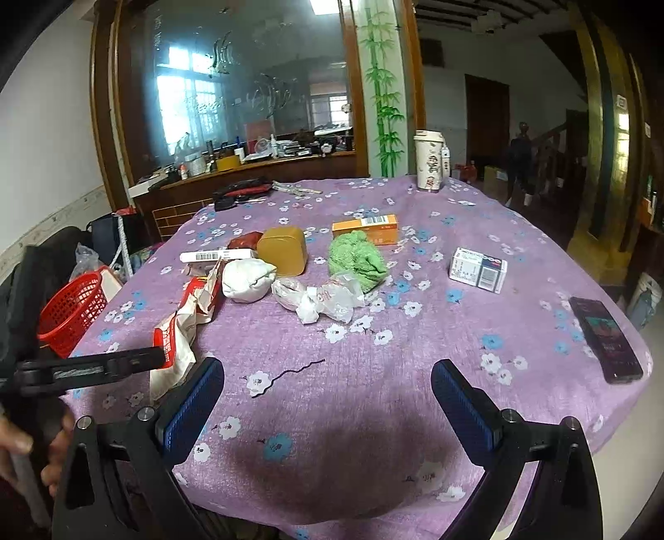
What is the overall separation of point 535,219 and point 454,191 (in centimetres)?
248.8

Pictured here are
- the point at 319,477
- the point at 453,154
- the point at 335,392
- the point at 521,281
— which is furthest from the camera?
the point at 453,154

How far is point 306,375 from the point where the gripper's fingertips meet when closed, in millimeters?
103

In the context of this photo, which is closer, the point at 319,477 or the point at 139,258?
the point at 319,477

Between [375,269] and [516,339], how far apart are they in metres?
0.18

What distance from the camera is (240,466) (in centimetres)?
14.4

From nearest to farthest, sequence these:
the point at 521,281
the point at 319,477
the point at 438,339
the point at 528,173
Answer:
1. the point at 319,477
2. the point at 438,339
3. the point at 521,281
4. the point at 528,173

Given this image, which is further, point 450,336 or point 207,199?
point 207,199

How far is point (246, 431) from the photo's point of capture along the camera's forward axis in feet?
0.55

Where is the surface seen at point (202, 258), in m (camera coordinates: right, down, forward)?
(-0.177, -0.041, 0.331)

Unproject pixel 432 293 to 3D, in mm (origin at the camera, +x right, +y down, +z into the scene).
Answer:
(129, 8, 295)

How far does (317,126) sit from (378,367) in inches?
43.26

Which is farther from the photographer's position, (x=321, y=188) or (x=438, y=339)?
(x=321, y=188)

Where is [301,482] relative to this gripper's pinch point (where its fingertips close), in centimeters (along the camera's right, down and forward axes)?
(-1.8, 9.5, 0.5)

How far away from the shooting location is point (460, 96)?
298.0cm

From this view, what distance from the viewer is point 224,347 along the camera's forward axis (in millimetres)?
255

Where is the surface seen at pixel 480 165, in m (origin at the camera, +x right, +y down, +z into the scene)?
(2.568, -2.026, 3.360)

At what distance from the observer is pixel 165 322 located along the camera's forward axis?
0.24 meters

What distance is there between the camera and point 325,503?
0.12 m

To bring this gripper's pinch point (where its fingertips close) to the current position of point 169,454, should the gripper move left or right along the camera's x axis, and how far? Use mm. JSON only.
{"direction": "left", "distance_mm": 49}

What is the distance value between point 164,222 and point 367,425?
138.9 centimetres

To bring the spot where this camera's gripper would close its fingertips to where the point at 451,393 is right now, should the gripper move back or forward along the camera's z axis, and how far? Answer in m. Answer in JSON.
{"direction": "back", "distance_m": 0.045}

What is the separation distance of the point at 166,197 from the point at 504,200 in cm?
360.4

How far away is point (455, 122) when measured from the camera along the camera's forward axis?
10.747 feet

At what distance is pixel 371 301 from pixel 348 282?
4.6 centimetres

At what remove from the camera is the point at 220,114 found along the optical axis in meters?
0.94

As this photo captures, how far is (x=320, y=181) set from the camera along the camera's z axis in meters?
0.82
